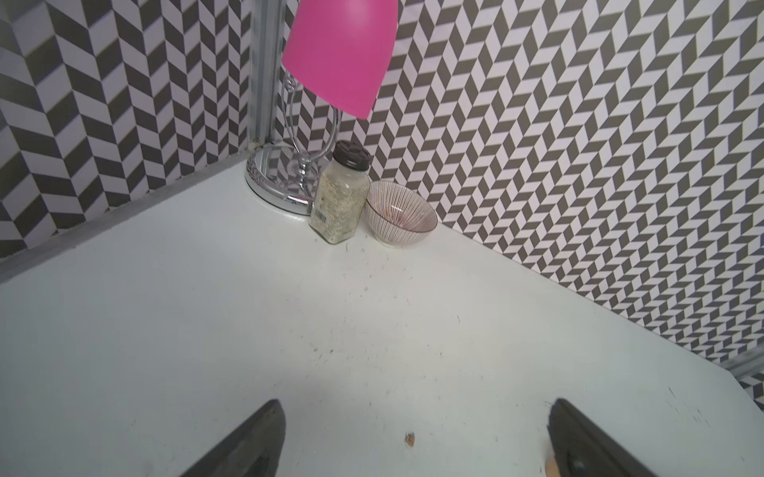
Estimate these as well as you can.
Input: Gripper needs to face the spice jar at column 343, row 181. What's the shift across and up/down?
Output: Left 7.5 cm; up 2.7 cm
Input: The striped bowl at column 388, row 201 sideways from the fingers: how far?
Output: Left 3.2 cm
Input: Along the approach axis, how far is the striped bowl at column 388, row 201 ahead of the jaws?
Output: 36.7 cm
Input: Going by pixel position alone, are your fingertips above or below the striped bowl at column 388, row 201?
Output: Below
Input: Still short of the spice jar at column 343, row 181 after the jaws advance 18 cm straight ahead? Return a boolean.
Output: True
